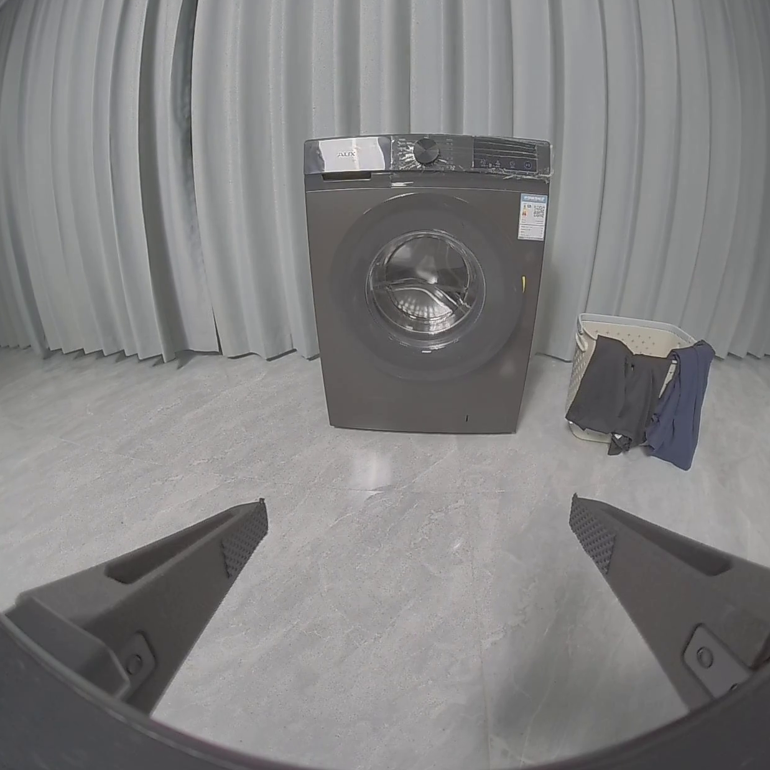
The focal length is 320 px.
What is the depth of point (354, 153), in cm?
67.2
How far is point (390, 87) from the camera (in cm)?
100.1
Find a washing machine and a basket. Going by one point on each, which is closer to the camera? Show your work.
Washing machine: at (426, 229), depth ≈ 71.9 cm
Basket: at (650, 338), depth ≈ 96.5 cm
Compare the depths: 71.9 < 96.5
Closer: washing machine
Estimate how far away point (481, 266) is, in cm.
74.5
